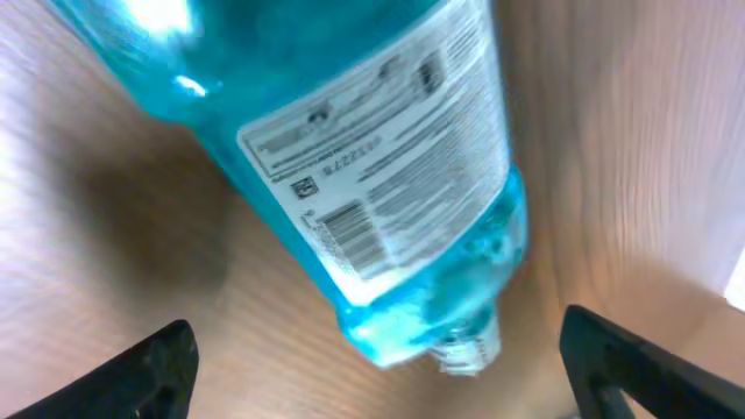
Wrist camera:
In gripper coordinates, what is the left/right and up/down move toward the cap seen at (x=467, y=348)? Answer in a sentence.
The sideways and vertical offset from the gripper's axis to the cap seen at (x=467, y=348) is 3.5 cm to the right and 2.9 cm down.
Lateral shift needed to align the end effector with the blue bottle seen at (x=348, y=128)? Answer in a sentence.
The lateral shift required before the jaws line up with the blue bottle seen at (x=348, y=128) is 0.3 cm to the left.
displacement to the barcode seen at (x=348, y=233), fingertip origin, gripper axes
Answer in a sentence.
From the current fingertip position, the barcode seen at (x=348, y=233) is reached by moving 0.4 cm to the left, 3.3 cm up and 0.1 cm back.
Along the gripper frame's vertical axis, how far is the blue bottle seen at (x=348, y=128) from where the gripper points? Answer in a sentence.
According to the wrist camera, the blue bottle seen at (x=348, y=128) sits relative to the claw's center line at 5.6 cm up.
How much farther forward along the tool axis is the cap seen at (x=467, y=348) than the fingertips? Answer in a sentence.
In the gripper's forward direction, the gap from the tips to the cap seen at (x=467, y=348) measures 2.9 cm.
